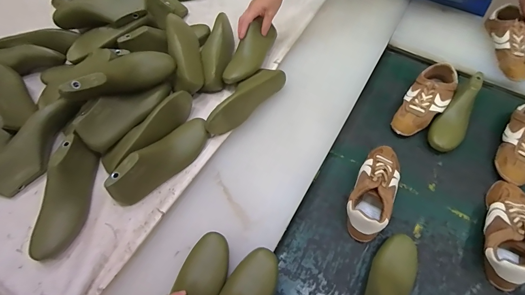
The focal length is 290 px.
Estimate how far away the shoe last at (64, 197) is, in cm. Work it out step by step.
Edges: (74, 133), (44, 260)
True size parallel to the image plane ≈ 26.6 cm
Apparent size = √((74 − 44)² + (260 − 133)²) = 130 px
Distance = focal length × true size / apparent size = 290 × 26.6 / 130 = 59.3 cm
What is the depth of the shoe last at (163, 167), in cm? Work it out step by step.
Edges: (108, 192), (205, 122)
True size parallel to the image plane ≈ 26.0 cm
Apparent size = √((205 − 108)² + (192 − 122)²) = 120 px
Distance = focal length × true size / apparent size = 290 × 26.0 / 120 = 62.8 cm
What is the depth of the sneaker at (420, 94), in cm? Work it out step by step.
Edges: (451, 64), (400, 135)
True size parallel to the image plane ≈ 23.1 cm
Apparent size = √((451 − 400)² + (135 − 64)²) = 87 px
Distance = focal length × true size / apparent size = 290 × 23.1 / 87 = 77.0 cm
